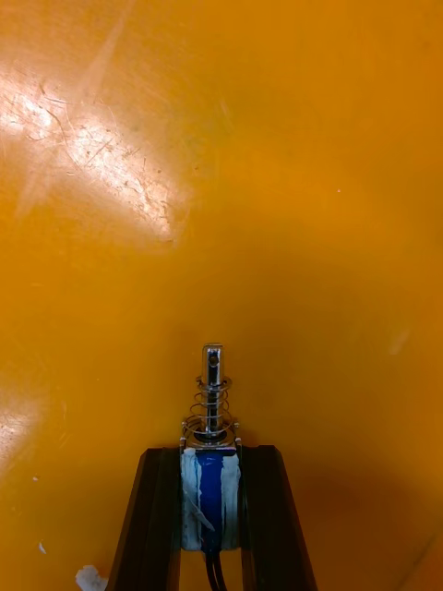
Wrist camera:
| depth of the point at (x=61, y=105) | 0.09 meters. |
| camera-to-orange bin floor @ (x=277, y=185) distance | 0.10 meters. |
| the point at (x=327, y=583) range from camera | 0.11 meters. |
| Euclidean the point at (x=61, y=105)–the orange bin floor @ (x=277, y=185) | 0.06 meters. |
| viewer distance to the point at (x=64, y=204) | 0.09 meters. |
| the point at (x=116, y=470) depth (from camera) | 0.10 meters. |
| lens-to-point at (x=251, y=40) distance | 0.09 meters. |
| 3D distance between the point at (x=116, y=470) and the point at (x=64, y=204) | 0.07 meters. |
